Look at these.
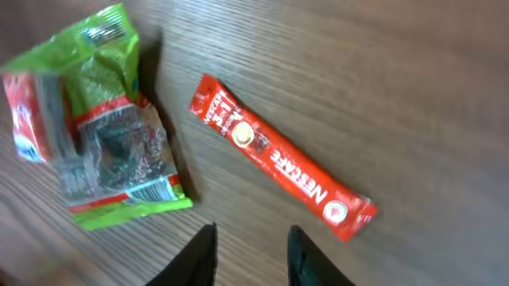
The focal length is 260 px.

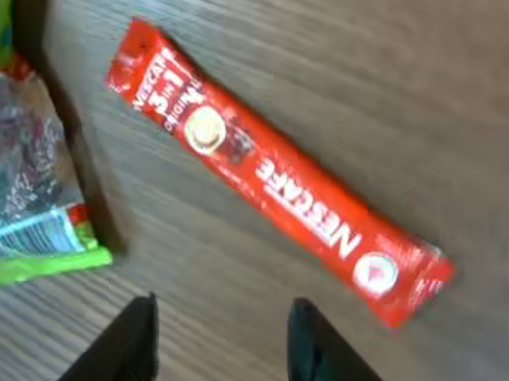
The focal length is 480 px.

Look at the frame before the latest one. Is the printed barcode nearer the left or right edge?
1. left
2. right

1

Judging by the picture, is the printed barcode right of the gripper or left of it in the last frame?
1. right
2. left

2

